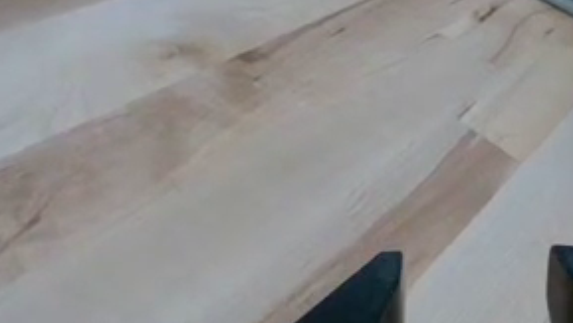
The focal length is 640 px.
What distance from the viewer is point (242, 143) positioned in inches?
10.50

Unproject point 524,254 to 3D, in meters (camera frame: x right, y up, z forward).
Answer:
(0.097, -0.038, 0.249)

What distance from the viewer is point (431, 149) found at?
0.938 ft

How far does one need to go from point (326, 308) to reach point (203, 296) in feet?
0.449

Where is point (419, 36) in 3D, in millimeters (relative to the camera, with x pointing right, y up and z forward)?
(75, 70, 354)

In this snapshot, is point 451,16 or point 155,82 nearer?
point 155,82

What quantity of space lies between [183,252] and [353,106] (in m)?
0.113

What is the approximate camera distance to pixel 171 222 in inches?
9.13

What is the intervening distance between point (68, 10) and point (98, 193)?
0.361ft

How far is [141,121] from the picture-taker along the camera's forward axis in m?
0.265

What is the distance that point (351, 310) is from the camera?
8.1cm

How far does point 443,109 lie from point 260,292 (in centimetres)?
14.3

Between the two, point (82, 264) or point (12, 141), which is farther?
point (12, 141)

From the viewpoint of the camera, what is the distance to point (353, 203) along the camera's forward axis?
253 millimetres

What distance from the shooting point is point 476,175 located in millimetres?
279

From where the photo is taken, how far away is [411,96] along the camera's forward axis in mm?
312

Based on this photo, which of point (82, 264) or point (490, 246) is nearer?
point (82, 264)

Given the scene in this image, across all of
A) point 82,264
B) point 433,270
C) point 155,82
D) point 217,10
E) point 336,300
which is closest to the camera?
point 336,300

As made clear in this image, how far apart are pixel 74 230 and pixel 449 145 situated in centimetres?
16.0

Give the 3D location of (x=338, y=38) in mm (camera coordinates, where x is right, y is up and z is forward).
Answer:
(28, 64, 335)

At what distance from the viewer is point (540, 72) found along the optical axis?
0.355 meters

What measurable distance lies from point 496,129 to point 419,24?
0.089 m

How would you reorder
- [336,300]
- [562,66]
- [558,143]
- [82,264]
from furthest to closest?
[562,66], [558,143], [82,264], [336,300]
